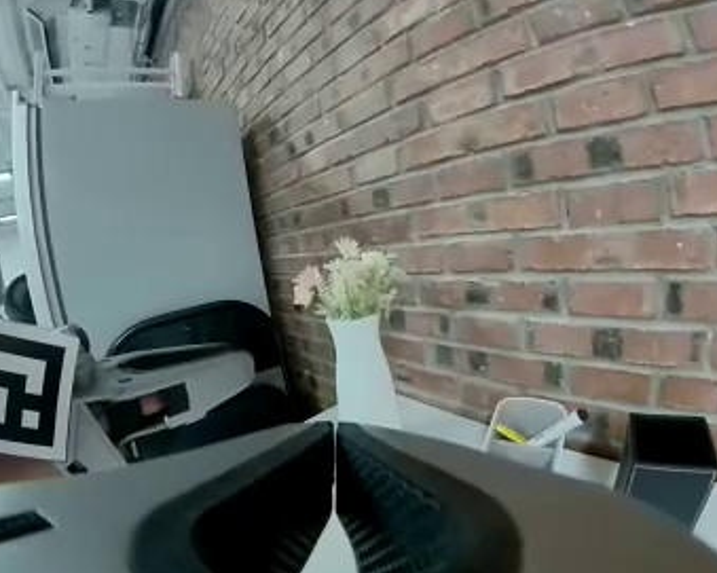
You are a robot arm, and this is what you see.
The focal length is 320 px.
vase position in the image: (360, 373)
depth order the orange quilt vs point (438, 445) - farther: Not in this picture
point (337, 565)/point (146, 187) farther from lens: point (146, 187)
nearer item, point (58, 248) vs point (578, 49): point (578, 49)
